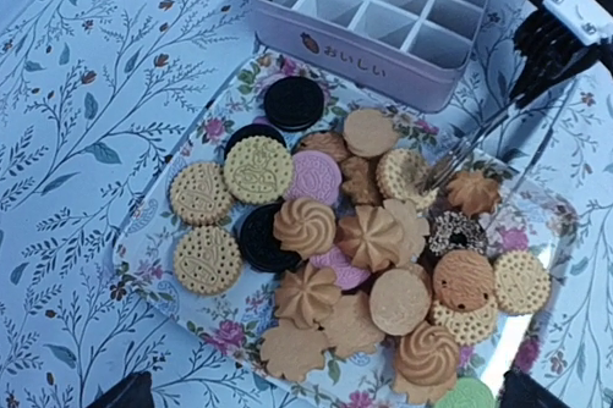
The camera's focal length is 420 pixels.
hand right of the floral tray at (351, 390)?
Nope.
Could you check whether the tan cookie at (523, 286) is right or left of the gripper in this image?
Right.
For the tan cookie to reach the floral tray at (351, 390), which vertical direction in the image does it need to move?
Down.
If the gripper travels 0.2 m the way it's pointing, do its fingertips pass the point level with the tan cookie?
Yep.
